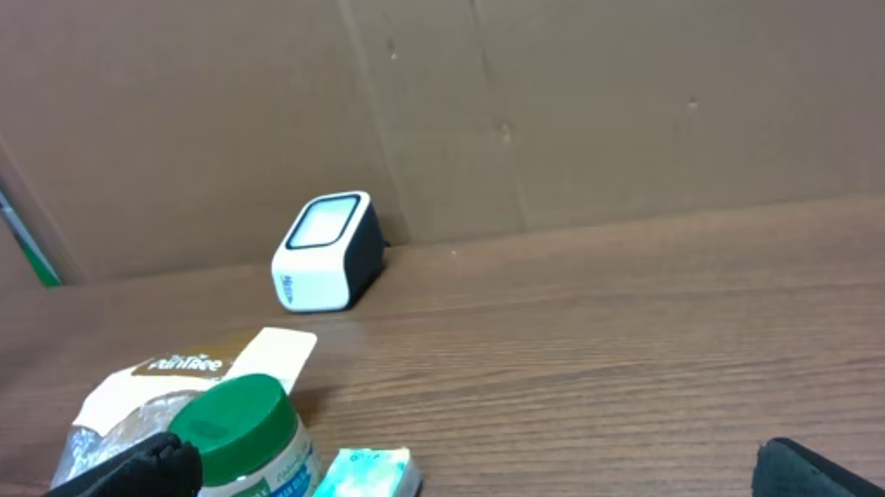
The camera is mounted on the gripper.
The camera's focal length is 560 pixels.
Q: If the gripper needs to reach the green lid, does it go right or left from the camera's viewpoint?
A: left
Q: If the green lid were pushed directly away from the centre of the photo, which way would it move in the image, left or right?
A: left
